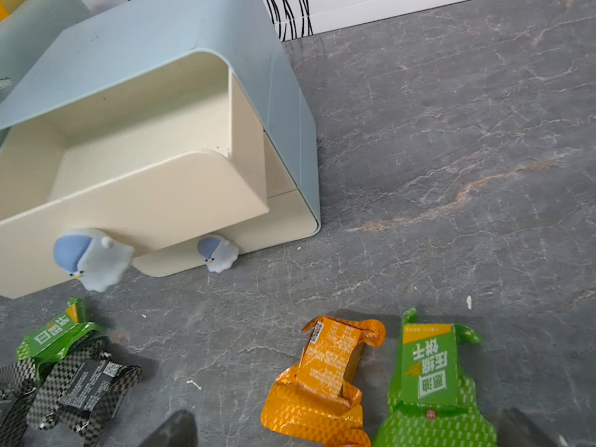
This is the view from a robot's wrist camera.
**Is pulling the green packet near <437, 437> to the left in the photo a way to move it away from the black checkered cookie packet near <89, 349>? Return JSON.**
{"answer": "no"}

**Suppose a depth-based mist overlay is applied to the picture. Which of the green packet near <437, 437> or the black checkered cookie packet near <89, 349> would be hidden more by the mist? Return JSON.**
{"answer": "the black checkered cookie packet"}

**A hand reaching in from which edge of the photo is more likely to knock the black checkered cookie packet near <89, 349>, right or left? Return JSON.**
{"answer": "left"}

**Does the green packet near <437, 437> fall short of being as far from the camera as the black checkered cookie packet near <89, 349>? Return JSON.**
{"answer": "yes"}

